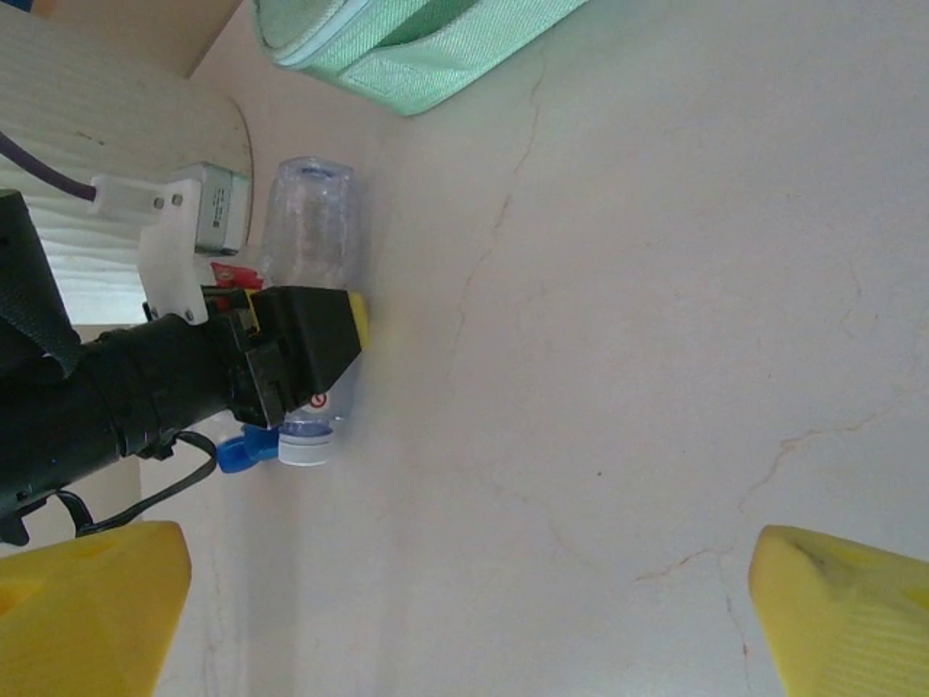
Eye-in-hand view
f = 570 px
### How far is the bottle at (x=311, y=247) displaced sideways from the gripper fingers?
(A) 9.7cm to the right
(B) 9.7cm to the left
B

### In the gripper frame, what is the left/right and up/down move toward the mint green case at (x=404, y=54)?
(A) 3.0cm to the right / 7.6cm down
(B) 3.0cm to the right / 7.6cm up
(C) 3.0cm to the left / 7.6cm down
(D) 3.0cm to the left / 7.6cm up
D

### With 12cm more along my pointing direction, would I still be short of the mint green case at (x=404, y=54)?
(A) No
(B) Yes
B

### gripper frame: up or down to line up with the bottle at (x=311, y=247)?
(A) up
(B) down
B

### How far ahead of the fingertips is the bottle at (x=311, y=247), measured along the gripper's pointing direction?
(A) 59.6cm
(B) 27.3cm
B

